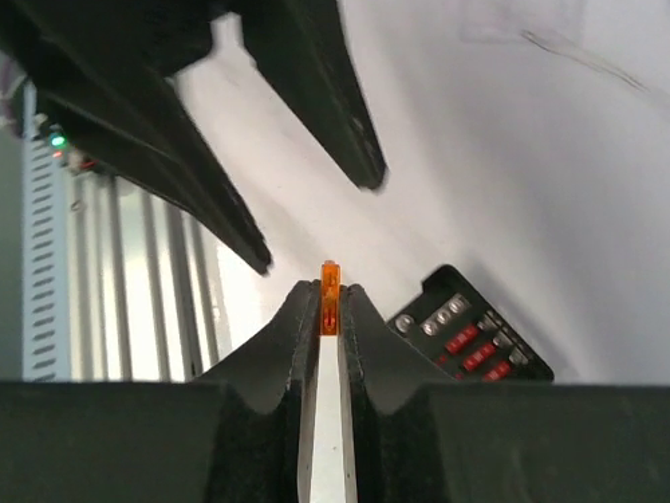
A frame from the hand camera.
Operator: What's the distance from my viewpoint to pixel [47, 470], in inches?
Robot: 1.2 inches
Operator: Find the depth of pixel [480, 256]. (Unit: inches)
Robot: 13.3 inches
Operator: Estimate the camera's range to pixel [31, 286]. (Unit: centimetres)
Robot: 41.8 centimetres
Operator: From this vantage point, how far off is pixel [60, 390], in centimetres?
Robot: 3.4 centimetres
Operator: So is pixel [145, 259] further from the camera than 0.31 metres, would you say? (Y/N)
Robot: Y
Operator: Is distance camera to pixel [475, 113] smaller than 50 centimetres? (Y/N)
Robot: Y
